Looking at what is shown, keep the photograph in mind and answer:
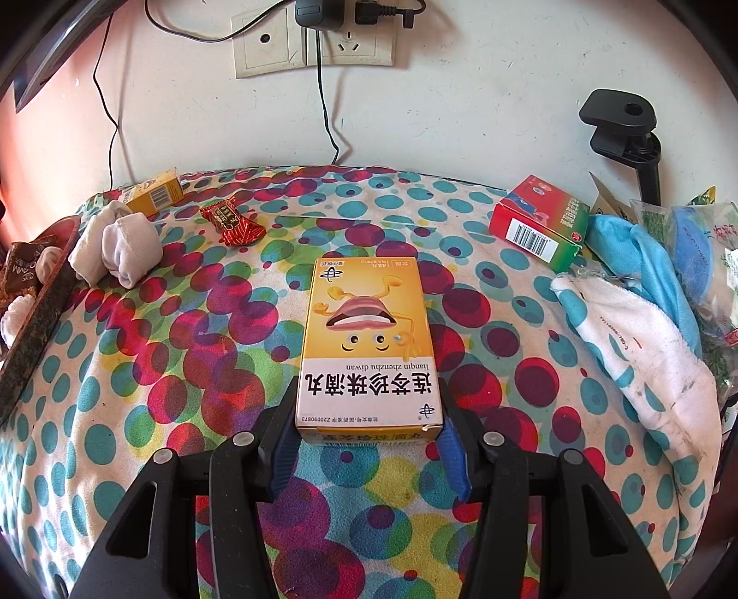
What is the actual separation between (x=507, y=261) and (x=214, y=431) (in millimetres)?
211

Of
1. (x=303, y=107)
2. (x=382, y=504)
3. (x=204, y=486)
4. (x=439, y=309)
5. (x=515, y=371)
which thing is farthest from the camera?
(x=303, y=107)

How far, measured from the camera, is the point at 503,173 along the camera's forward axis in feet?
0.845

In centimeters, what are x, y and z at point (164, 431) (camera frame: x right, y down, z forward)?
(-10.3, 6.0, 10.7)

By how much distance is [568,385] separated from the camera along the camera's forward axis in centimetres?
12.5

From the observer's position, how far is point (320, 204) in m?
0.228

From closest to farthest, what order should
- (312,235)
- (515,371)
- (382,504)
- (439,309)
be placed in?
(382,504)
(515,371)
(439,309)
(312,235)

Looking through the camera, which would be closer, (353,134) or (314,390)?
(314,390)

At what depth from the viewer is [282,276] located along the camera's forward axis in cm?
17.3

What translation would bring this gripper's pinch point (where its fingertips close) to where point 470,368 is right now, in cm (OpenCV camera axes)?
(5.0, -0.8, 0.5)

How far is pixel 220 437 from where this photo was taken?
0.109 m

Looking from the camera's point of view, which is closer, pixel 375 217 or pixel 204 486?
pixel 204 486

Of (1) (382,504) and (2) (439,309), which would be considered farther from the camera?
(2) (439,309)

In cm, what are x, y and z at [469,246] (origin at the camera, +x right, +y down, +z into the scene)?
(7.3, -4.8, 19.5)

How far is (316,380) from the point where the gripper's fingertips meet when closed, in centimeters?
3.8

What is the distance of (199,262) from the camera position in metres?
0.185

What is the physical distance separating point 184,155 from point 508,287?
0.418 m

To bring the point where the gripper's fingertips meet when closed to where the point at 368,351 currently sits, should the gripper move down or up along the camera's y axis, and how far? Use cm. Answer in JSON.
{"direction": "up", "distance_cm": 2.2}

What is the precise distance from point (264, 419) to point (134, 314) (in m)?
0.149

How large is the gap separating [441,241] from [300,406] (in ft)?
0.509

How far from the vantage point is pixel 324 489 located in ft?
0.324

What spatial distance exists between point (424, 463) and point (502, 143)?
0.293m

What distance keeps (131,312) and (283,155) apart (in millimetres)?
240

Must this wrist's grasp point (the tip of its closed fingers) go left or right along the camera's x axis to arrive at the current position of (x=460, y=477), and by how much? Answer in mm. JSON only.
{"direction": "right", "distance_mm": 25}

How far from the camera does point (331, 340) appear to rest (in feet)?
0.360

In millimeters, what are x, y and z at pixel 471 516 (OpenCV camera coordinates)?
(42, 84, 90)

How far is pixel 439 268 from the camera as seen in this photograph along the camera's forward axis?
18.0cm
